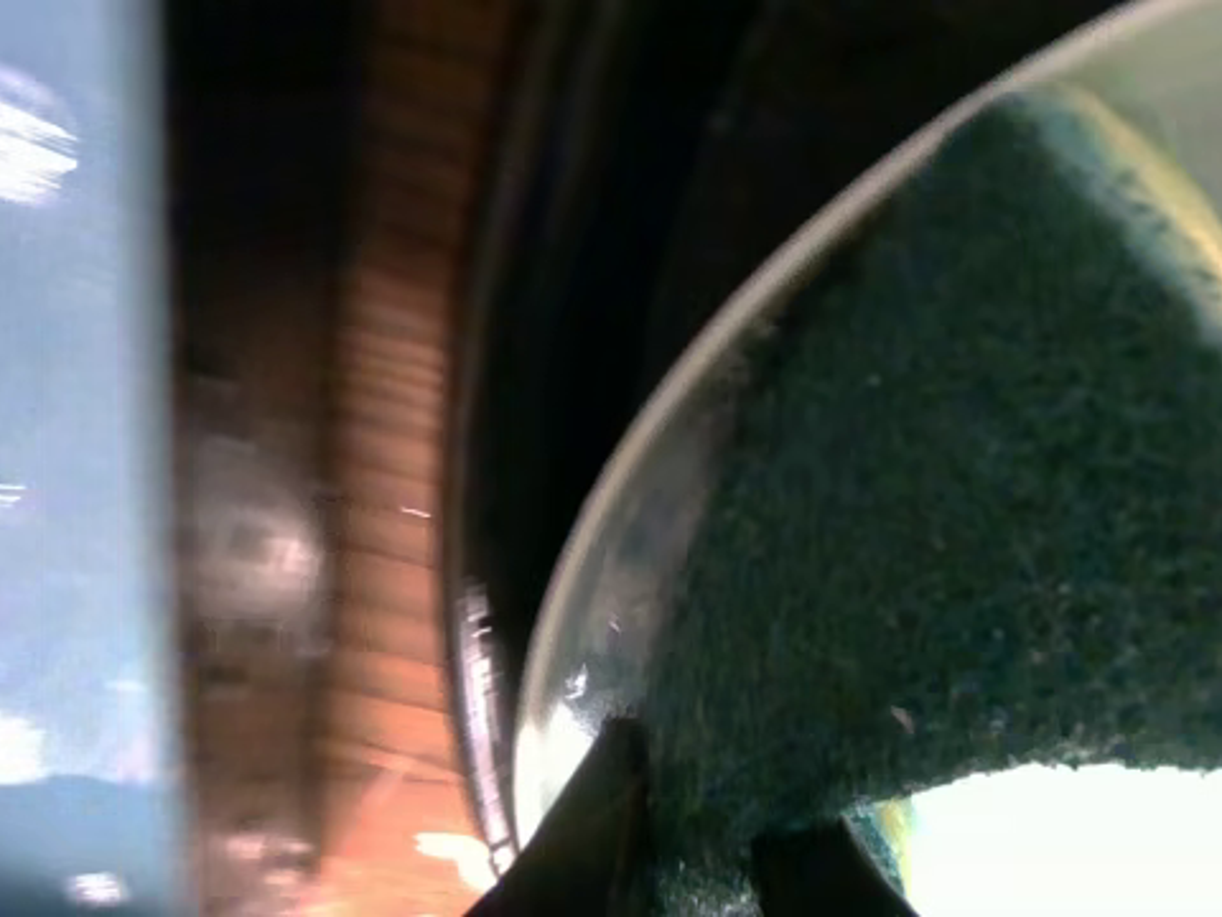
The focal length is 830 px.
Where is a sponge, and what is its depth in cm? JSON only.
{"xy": [1034, 564], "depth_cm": 7.5}
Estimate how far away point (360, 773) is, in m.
0.12
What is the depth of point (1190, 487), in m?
0.07
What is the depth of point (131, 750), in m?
0.12
